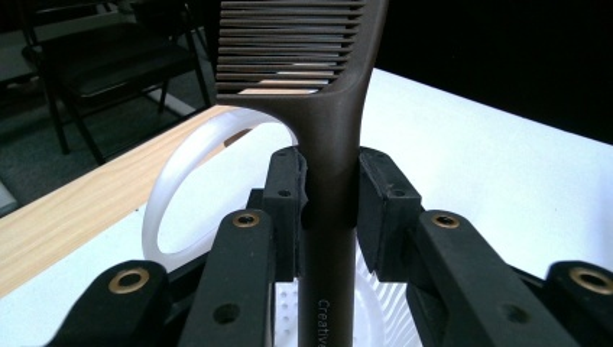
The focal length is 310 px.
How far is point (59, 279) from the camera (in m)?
0.213
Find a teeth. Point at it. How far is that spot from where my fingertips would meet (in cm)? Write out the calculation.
Where the fingertips would meet: pixel (333, 194), depth ~ 11.4 cm
Teeth: pixel (286, 39), depth ~ 9.5 cm
Ahead = object depth - fingertip depth = 9.5 - 11.4 = -1.9 cm
Right of the fingertips ~ -1.6 cm
Down from the fingertips ~ -4.8 cm
Distance = sqrt(ahead**2 + right**2 + down**2) = sqrt((-1.9)**2 + (-1.6)**2 + (-4.8)**2) = 5.4 cm
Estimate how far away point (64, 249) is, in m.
0.252
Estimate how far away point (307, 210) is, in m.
0.101
